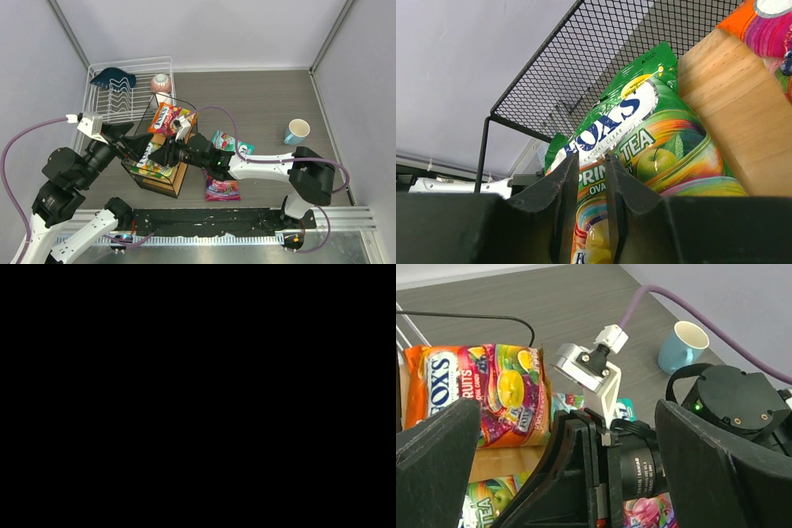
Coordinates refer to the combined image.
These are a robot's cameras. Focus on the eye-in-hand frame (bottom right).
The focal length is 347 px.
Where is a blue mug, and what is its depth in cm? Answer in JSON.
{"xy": [681, 344], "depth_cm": 71.0}
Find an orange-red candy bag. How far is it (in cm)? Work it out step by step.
Position in the image: (481, 392)
Edges: (405, 396), (550, 396)
Apparent size = 550 - 405 = 145 px
Actual size: about 15.6 cm
Depth = focal length * actual size / apparent size = 347 * 15.6 / 145 = 37.3 cm
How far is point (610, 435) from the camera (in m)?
0.25
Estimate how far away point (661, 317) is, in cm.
93.3
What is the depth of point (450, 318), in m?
0.69
